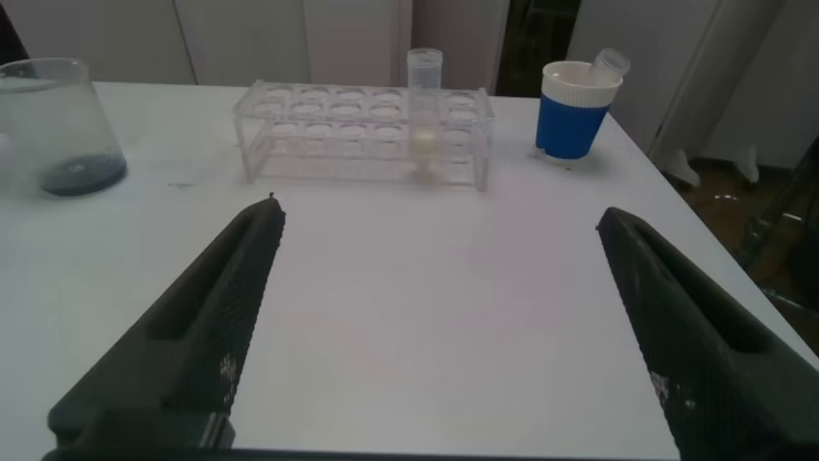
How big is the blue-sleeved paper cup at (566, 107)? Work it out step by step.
Actual size ≈ 10.5 cm
Edge pixels: (545, 154), (588, 63)
Apparent size = √((588 - 545)² + (154 - 63)²) = 101 px
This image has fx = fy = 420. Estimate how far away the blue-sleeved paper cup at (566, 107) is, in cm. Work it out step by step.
Depth = focal length · actual size / apparent size = 420 · 10.5 / 101 = 43.7 cm
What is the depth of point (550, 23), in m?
2.631
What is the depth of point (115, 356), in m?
0.071
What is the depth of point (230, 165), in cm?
43.7
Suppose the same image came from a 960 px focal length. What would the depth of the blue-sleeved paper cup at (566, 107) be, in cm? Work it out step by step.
Depth = focal length · actual size / apparent size = 960 · 10.5 / 101 = 99.8 cm
